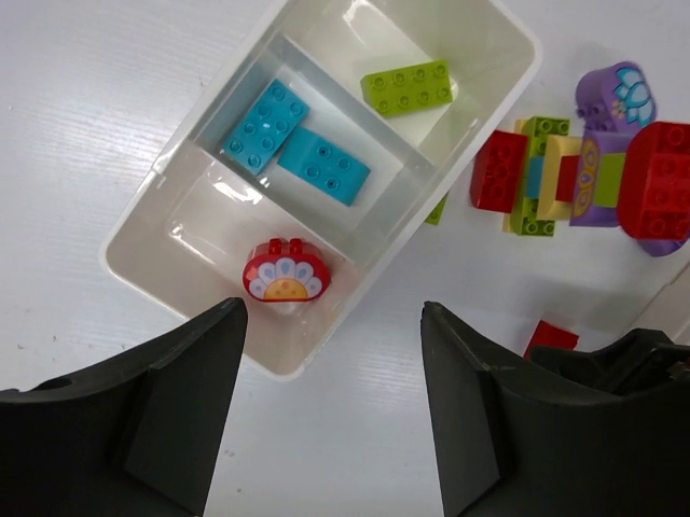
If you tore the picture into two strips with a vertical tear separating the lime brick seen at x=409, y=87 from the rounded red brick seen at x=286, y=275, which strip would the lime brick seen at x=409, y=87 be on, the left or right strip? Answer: Right.
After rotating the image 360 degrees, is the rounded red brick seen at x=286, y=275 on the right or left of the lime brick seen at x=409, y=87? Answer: Left.
